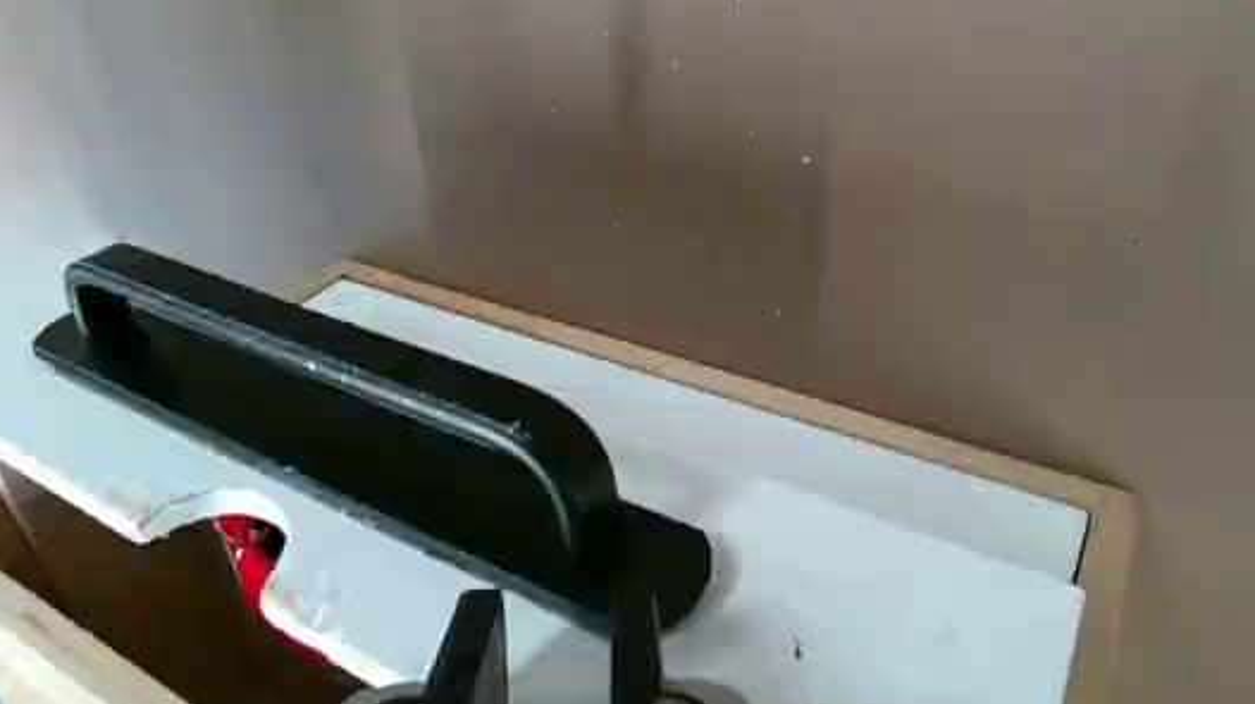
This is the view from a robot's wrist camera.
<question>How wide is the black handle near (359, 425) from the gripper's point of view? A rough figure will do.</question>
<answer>4 centimeters</answer>
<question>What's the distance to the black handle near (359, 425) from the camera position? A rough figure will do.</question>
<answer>22 centimeters</answer>
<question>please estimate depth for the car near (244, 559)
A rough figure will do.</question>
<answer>25 centimeters</answer>
